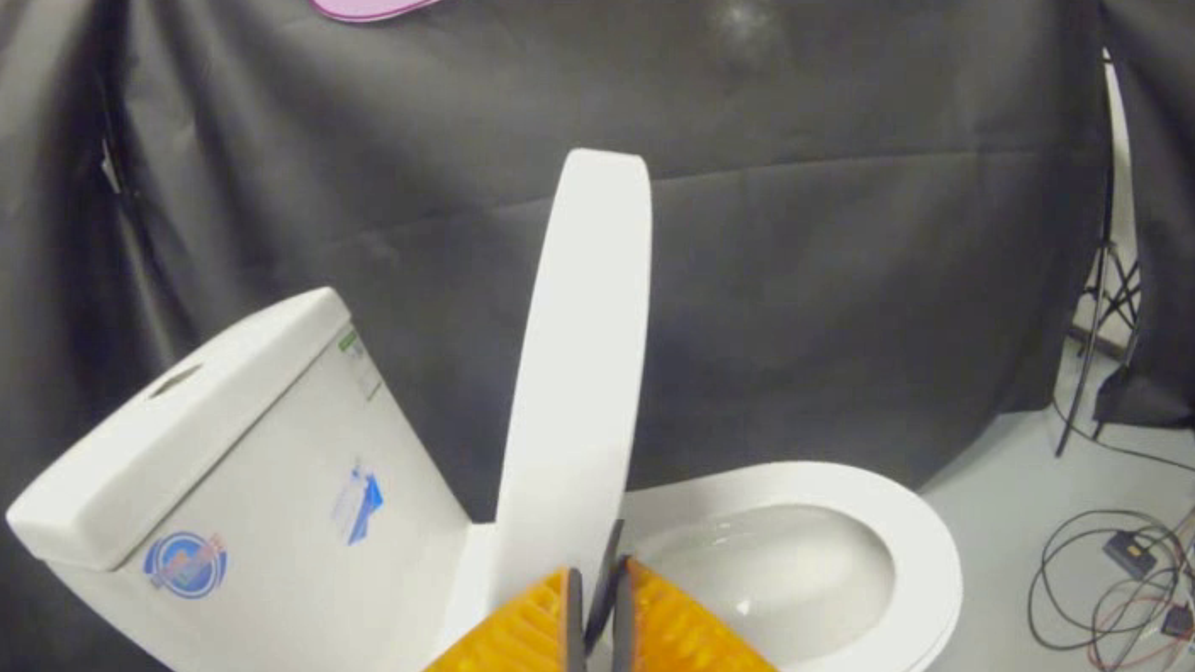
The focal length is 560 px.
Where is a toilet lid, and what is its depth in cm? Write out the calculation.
Location: (576, 391)
Edge pixels: (518, 371), (639, 390)
Size in the image = √((639 − 518)² + (390 − 371)²) = 122 px
Real size ≈ 3.0 cm
Depth = focal length × real size / size in the image = 560 × 3.0 / 122 = 13.8 cm
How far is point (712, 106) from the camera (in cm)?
61.8
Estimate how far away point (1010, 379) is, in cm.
83.7
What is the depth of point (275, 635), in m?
0.25
